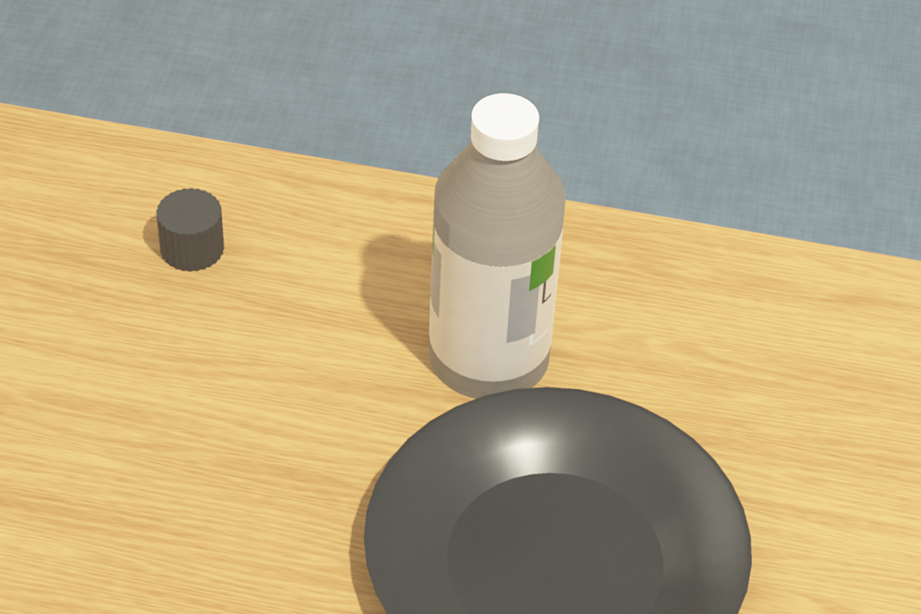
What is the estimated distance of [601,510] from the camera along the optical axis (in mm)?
1001

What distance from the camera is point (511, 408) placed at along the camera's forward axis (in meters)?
1.021

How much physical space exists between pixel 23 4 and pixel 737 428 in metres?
1.652

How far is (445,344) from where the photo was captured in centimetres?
103.1

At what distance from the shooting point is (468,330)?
101.2 centimetres

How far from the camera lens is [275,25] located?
2.491 metres

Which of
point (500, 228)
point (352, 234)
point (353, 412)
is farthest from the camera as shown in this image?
point (352, 234)

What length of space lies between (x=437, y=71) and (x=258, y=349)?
141.4cm

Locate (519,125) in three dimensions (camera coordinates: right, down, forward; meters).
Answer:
(0.026, -0.081, 0.942)

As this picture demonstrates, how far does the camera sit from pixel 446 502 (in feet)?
3.269

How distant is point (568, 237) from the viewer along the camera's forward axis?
1124 mm

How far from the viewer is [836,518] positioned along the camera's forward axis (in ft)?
3.306

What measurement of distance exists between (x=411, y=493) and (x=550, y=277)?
12.1 centimetres

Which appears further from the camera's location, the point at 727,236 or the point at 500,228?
the point at 727,236

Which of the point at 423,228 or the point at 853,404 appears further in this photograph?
the point at 423,228

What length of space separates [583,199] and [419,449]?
4.387 feet

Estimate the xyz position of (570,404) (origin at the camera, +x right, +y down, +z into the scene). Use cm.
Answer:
(5.3, 4.7, 102.3)

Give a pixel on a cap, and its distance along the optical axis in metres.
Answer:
(190, 229), 1.080 metres
